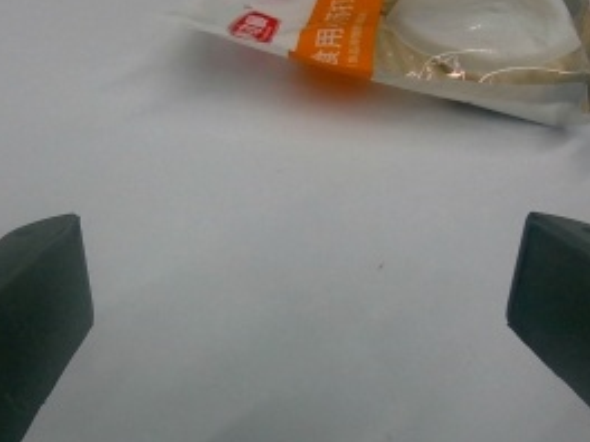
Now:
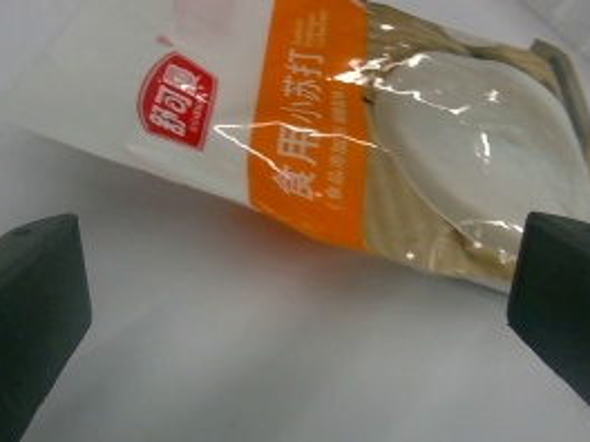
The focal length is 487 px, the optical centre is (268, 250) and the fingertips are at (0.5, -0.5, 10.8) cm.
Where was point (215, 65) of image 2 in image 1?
[280, 14]
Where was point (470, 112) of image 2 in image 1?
[459, 1]
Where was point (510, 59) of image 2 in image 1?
out of view
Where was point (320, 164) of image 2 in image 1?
[343, 45]
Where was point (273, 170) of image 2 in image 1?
[312, 52]
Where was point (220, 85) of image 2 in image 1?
[281, 23]
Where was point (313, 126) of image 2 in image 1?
[340, 27]
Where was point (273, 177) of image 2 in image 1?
[311, 54]
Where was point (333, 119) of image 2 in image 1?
[354, 23]
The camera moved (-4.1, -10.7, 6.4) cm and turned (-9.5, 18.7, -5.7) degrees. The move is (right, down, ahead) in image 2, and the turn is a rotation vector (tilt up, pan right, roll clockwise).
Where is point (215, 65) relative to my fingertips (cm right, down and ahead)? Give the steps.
In image 1: (280, 14)
Lens distortion: small
Corrected for the turn = (280, 14) rotated by (9.5, -18.7, 5.7) degrees = (141, -114)
Shift in y = -114 − 65 = -179 px
Pixels from centre = -114 − 250 = -364 px
Depth = (focal length × move down − pixels from centre × move ahead) / shift = (487 × (-10.7) − (-364) × 6.4) / (-179) = (-5210.9 − (-2329.6)) / (-179) = -2881.3 / (-179) = 16.1 cm
Right of the camera = (x − centre x) × depth / focal length = (215 − 268) × 16.1 / 487 = -1.8 cm
Down from the camera = (y − centre y) × depth / focal length = (65 − 250) × 16.1 / 487 = -6.1 cm
From the fingertips = (right, down, depth) − fingertips = (-1.8, -6.1, 16.1) − (0.5, -0.5, 10.8) = (-2.3, -5.6, 5.3) cm
If I closed now, would that point be between the fingertips? no
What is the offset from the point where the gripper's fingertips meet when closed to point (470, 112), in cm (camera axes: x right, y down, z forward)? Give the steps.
In image 1: (459, 1)
Lens distortion: small
Corrected for the turn = (459, 1) rotated by (9.5, -18.7, 5.7) degrees = (328, -72)
Shift in y = -72 − 112 = -184 px
Pixels from centre = -72 − 250 = -322 px
Depth = (focal length × move down − pixels from centre × move ahead) / shift = (487 × (-10.7) − (-322) × 6.4) / (-184) = (-5210.9 − (-2060.8)) / (-184) = -3150.1 / (-184) = 17.1 cm
Right of the camera = (x − centre x) × depth / focal length = (470 − 268) × 17.1 / 487 = 7.1 cm
Down from the camera = (y − centre y) × depth / focal length = (112 − 250) × 17.1 / 487 = -4.8 cm
From the fingertips = (right, down, depth) − fingertips = (7.1, -4.8, 17.1) − (0.5, -0.5, 10.8) = (6.6, -4.3, 6.3) cm
If I closed now, would that point be between the fingertips? no
